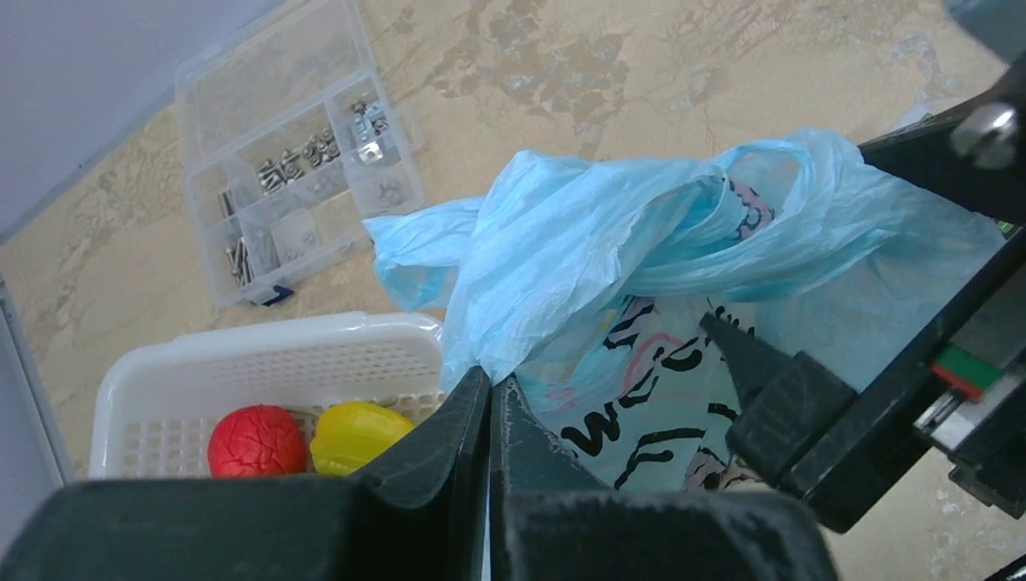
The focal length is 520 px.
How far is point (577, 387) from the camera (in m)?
0.17
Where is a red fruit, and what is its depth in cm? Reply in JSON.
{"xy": [258, 447], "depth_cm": 36.1}
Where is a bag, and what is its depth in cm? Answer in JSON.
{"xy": [578, 265], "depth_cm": 13.8}
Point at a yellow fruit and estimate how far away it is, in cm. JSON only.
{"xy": [361, 429], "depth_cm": 35.5}
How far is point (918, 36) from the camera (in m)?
0.36
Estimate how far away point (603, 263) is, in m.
0.14
